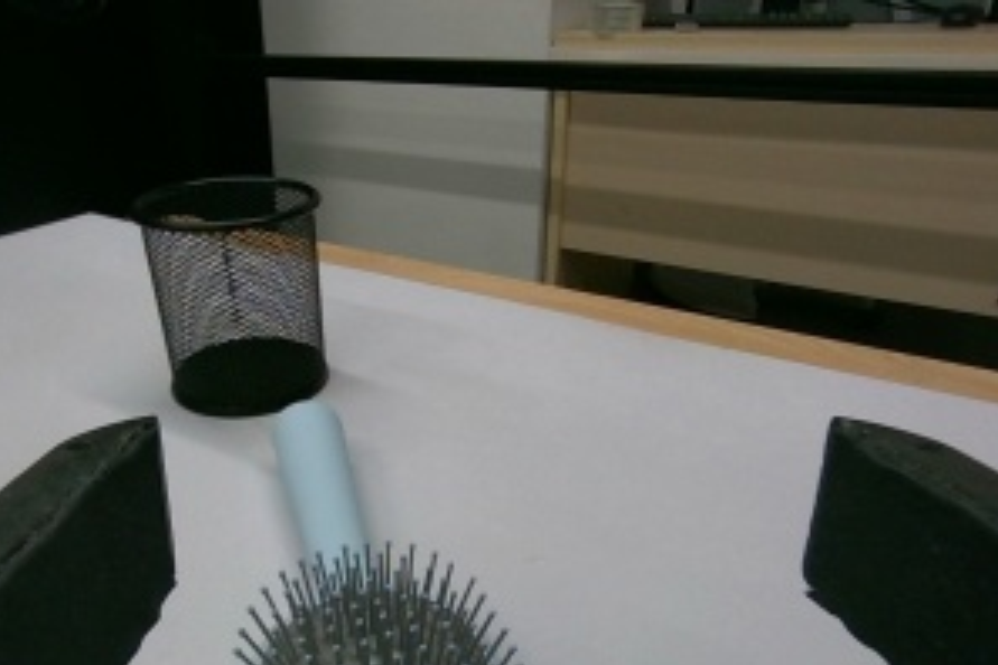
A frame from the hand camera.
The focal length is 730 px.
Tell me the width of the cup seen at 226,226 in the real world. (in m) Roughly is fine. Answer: 0.07
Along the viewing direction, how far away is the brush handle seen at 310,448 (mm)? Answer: 281
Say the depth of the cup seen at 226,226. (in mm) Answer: 311
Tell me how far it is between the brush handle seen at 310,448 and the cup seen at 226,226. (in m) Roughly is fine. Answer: 0.11
